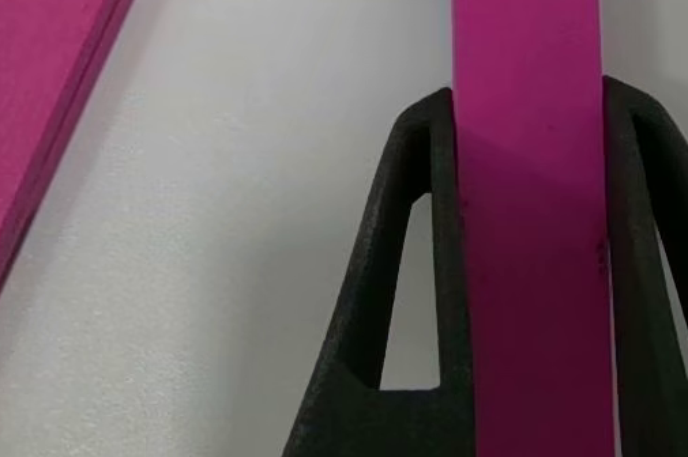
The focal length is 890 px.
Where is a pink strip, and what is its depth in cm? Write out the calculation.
Position in the image: (527, 61)
Opposite edges: (458, 156), (603, 151)
Size in pixels = √((603 − 458)² + (156 − 151)²) = 145 px
True size ≈ 1.9 cm
Depth = focal length × true size / size in pixels = 890 × 1.9 / 145 = 11.7 cm
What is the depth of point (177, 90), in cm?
13.1
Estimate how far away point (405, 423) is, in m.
0.081
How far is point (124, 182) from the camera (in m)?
0.130
